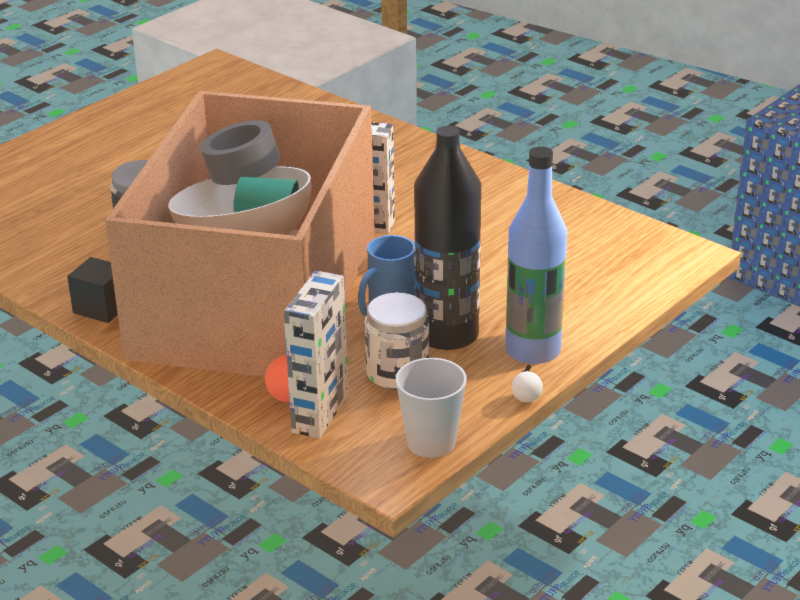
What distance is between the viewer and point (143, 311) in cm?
208.6

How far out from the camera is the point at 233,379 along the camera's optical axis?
2.099m

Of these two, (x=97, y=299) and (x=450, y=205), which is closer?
(x=450, y=205)

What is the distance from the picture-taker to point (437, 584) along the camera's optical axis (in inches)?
115.86

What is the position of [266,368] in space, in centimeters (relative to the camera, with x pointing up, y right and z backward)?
(-9.1, -17.7, -209.4)

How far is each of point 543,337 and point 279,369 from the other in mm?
355

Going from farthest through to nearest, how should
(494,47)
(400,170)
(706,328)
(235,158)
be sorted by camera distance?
(494,47) > (706,328) > (400,170) > (235,158)

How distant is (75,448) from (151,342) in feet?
4.119

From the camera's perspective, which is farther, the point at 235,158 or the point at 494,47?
the point at 494,47

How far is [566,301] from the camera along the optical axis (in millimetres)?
2244

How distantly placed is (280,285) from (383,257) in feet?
0.763

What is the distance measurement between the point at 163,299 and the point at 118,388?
1444 millimetres

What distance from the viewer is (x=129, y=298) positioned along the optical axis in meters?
2.079

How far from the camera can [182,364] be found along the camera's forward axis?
212.1 cm

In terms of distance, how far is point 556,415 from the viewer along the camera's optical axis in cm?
336.4

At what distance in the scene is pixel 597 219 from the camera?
2432mm

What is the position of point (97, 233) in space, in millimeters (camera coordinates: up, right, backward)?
(102, -463, -2417)
